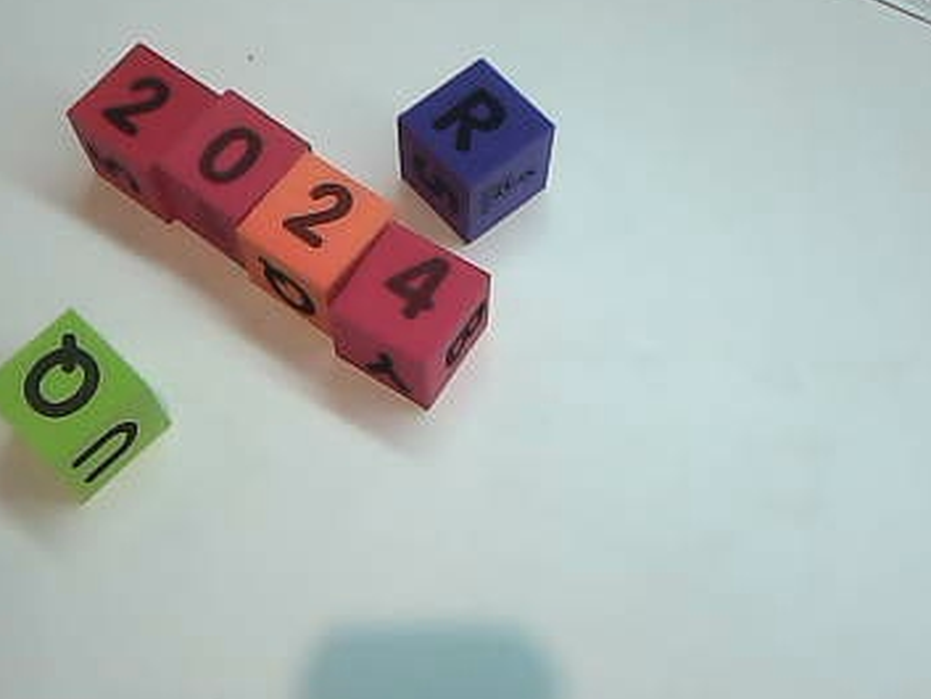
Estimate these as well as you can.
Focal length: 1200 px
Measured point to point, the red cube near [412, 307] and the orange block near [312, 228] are 5.8 centimetres apart.
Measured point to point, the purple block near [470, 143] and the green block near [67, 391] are 20.4 centimetres apart.
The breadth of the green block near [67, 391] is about 6.5 centimetres.
